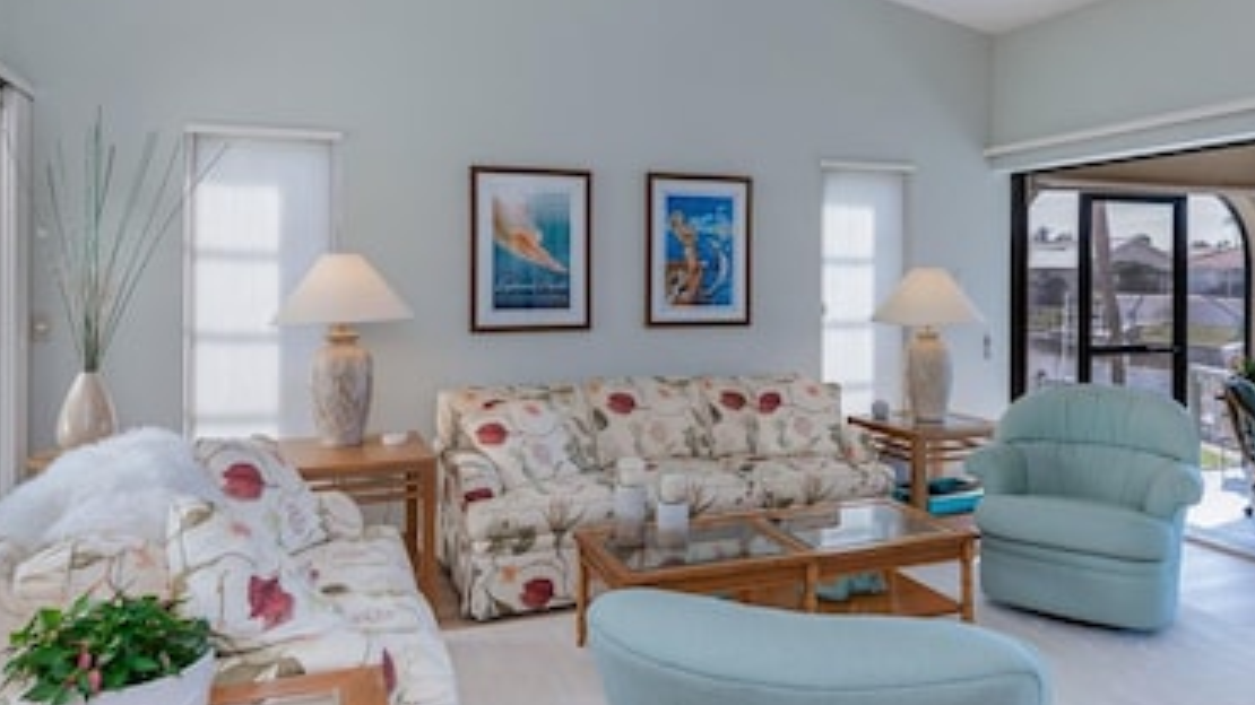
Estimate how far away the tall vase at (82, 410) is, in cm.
352.1
